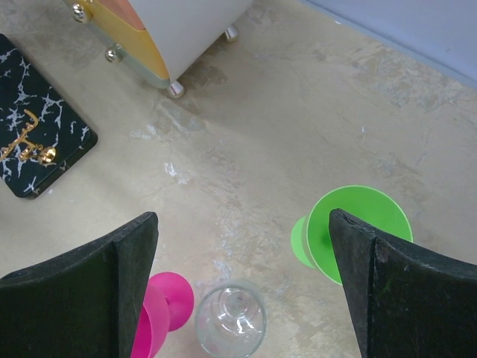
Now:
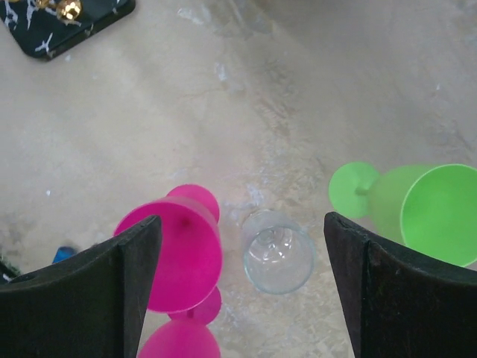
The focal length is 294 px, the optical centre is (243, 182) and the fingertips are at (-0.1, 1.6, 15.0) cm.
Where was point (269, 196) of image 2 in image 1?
[236, 267]
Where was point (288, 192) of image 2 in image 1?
[254, 259]
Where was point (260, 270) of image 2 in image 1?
[229, 344]
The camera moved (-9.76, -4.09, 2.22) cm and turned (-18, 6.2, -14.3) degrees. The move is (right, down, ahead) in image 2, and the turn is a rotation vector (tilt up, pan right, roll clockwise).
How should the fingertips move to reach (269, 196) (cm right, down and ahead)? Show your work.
Match in image 1: (236, 267)
Lens distortion: small
With the camera's turn undone = (236, 267) rotated by (18, -6.2, 14.3) degrees = (196, 165)
Shift in x = 196 - 269 = -73 px
Pixels from centre = 196 - 243 = -47 px
Depth = (focal length × move right - pixels from centre × move ahead) / shift = (294 × (-9.76) - (-47) × 2.22) / (-73) = (-2869.44 - (-104.34)) / (-73) = -2765.1 / (-73) = 37.9 cm
Right of the camera = (x - centre x) × depth / focal length = (269 - 243) × 37.9 / 294 = 3.4 cm
Down from the camera = (y - centre y) × depth / focal length = (196 - 182) × 37.9 / 294 = 1.8 cm
Offset = (right, down, depth) - fingertips = (3.4, 1.8, 37.9) - (-0.1, 1.6, 15.0) = (3.5, 0.2, 22.9) cm
If I closed now, would that point be between the fingertips? no
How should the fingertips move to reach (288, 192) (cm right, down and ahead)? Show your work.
Match in image 1: (254, 259)
Lens distortion: small
With the camera's turn undone = (254, 259) rotated by (18, -6.2, 14.3) degrees = (215, 162)
Shift in x = 215 - 288 = -73 px
Pixels from centre = 215 - 243 = -28 px
Depth = (focal length × move right - pixels from centre × move ahead) / shift = (294 × (-9.76) - (-28) × 2.22) / (-73) = (-2869.44 - (-62.16)) / (-73) = -2807.28 / (-73) = 38.5 cm
Right of the camera = (x - centre x) × depth / focal length = (288 - 243) × 38.5 / 294 = 5.9 cm
Down from the camera = (y - centre y) × depth / focal length = (192 - 182) × 38.5 / 294 = 1.3 cm
Offset = (right, down, depth) - fingertips = (5.9, 1.3, 38.5) - (-0.1, 1.6, 15.0) = (6.0, -0.3, 23.5) cm
If I closed now, would that point be between the fingertips? no
